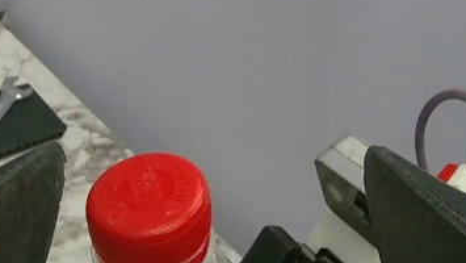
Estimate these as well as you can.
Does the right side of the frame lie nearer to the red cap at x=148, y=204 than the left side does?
No.

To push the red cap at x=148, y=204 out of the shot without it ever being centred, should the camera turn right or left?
Right.

